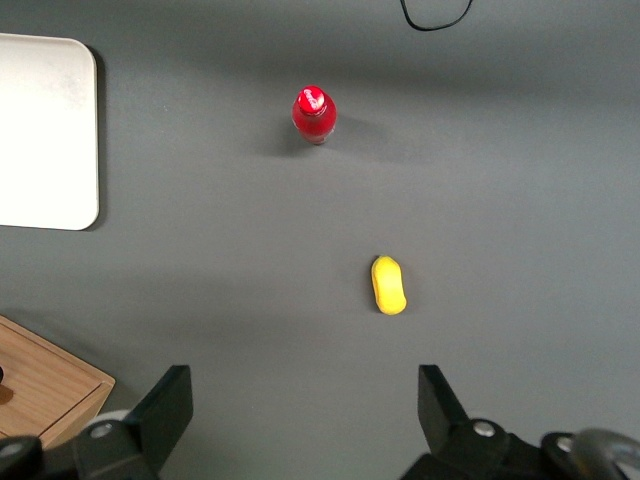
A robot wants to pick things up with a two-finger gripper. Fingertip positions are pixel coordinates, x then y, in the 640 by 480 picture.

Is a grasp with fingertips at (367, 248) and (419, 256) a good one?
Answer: No

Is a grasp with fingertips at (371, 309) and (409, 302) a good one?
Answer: Yes

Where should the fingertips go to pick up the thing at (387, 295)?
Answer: [[366, 287], [406, 280]]

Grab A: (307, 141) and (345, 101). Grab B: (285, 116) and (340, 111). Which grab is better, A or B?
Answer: B

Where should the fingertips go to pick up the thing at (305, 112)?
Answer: [[276, 109], [347, 116]]

